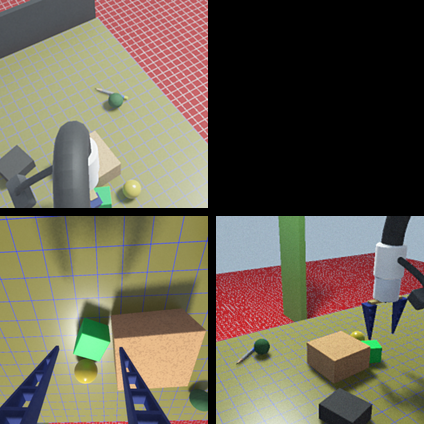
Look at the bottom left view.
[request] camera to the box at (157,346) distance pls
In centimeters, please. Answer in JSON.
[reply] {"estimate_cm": 19.2}
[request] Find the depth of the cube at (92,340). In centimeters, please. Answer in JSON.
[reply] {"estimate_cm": 20.6}
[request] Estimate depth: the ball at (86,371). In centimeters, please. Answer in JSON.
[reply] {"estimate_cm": 24.9}
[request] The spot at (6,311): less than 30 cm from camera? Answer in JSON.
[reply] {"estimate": true}
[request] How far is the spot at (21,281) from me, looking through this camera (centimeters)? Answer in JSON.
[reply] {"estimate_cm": 20.2}
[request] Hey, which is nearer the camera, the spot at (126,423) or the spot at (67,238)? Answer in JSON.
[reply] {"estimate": "spot at (67,238)"}
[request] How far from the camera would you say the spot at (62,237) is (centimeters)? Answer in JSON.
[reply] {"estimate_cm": 17.6}
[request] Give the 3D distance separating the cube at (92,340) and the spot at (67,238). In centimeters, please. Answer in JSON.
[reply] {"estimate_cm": 13.5}
